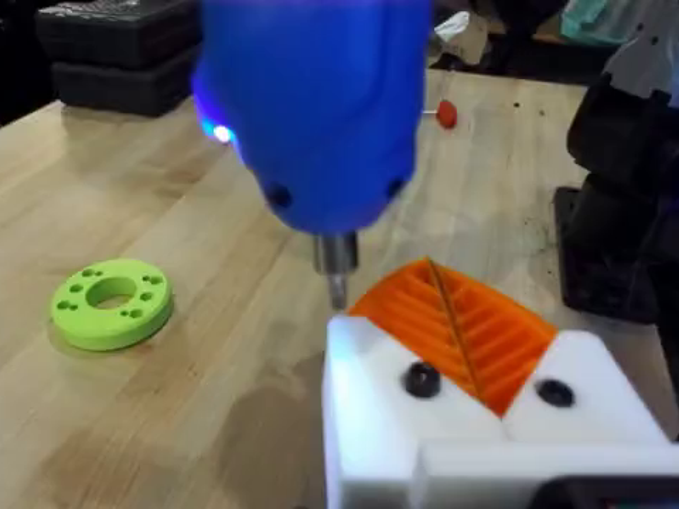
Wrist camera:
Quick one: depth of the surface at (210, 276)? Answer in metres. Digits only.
0.440
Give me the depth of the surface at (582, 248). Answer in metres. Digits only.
0.485
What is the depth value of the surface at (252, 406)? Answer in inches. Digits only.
13.2
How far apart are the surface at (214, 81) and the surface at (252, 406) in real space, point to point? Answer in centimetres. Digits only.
27.5
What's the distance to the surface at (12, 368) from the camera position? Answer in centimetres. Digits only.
34.8
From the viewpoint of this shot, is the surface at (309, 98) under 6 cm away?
No
